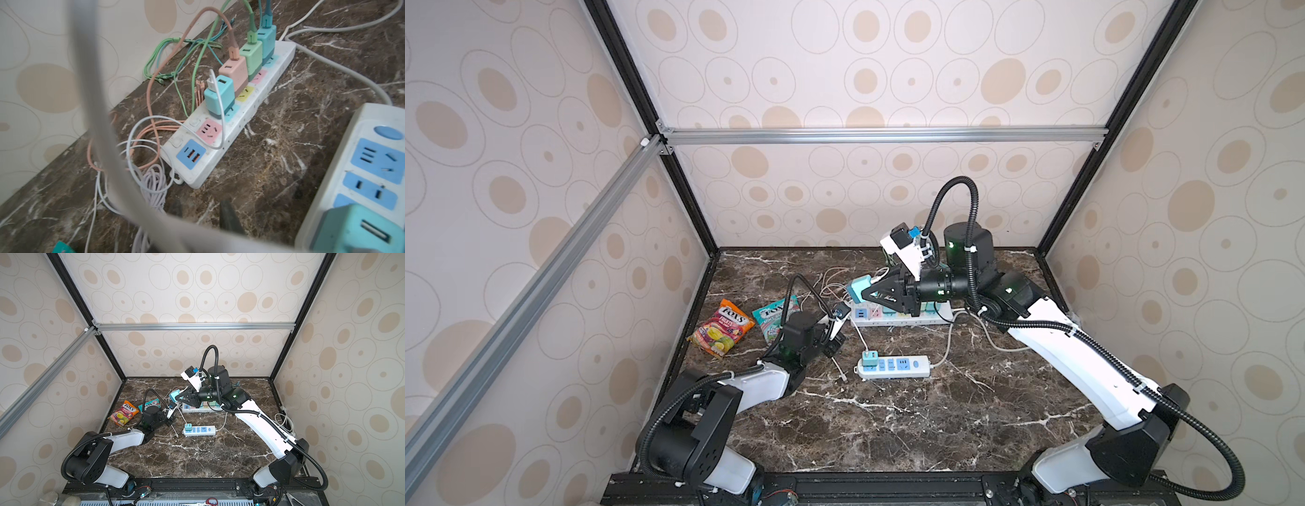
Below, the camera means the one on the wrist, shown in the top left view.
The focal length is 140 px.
**Question:** narrower than 6 centimetres, the pink socket at (209, 129)?
**Answer:** Yes

**Question:** From this vantage point, how far off is the pink socket at (209, 129), in centimeters? A rough figure will do. Answer in a sentence.
**Answer:** The scene depth at the pink socket at (209, 129) is 21 centimetres.

